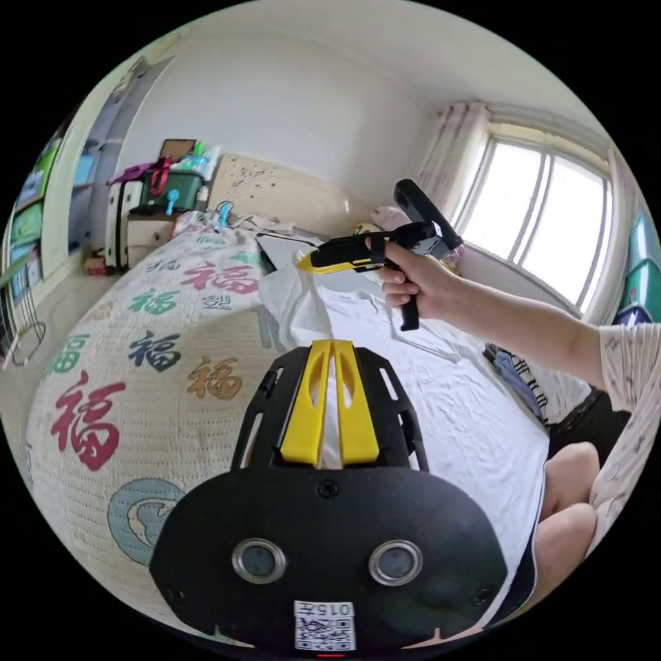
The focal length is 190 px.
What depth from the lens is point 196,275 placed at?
0.53 meters

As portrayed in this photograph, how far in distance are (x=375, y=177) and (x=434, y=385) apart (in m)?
2.99

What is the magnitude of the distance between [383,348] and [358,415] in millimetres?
421

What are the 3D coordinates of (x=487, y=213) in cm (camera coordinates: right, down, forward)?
(196.8, -158.9, 166.4)

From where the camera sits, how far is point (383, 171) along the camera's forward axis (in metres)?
2.12

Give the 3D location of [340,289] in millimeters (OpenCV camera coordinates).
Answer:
(32, -193, 753)

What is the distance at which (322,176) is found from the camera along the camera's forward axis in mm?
1959

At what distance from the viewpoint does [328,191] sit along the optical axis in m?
2.09

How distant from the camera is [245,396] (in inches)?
10.35

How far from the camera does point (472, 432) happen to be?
0.32 metres

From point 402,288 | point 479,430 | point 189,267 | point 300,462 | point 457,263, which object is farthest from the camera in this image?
point 457,263

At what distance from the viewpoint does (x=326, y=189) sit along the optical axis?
2.07 meters

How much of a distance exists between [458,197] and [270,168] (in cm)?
226.1

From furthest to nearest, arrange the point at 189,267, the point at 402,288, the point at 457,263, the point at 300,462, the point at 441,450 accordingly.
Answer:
the point at 457,263 → the point at 189,267 → the point at 441,450 → the point at 402,288 → the point at 300,462

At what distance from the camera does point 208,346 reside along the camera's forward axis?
0.31m

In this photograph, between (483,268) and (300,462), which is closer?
(300,462)

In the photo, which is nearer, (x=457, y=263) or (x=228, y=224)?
(x=228, y=224)

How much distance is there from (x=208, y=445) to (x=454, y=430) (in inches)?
16.26

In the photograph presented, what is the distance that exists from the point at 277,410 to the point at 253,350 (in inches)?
11.59

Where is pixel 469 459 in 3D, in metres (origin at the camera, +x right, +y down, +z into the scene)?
(0.249, 0.220, 0.257)

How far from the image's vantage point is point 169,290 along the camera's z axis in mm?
414

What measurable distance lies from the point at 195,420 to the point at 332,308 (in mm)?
456

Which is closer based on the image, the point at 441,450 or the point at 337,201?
the point at 441,450
